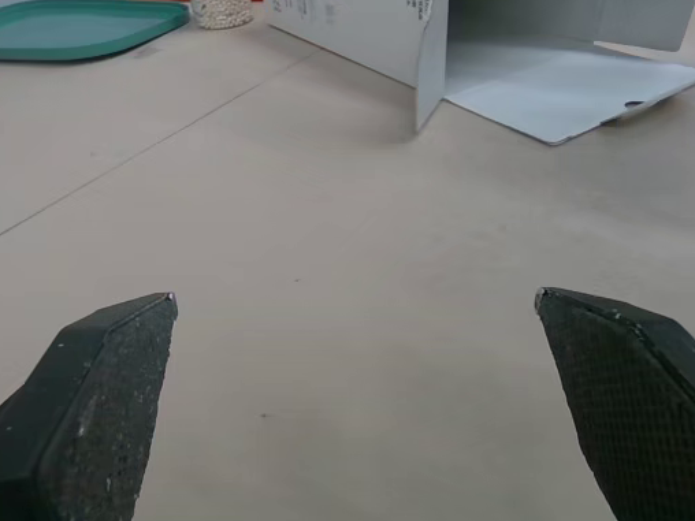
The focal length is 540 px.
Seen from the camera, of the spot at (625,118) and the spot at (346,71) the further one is the spot at (346,71).
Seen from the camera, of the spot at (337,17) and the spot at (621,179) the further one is the spot at (337,17).
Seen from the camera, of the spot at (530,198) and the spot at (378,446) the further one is the spot at (530,198).
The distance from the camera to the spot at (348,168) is 10.9 inches.
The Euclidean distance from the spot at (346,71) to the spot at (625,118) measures 7.3 inches.
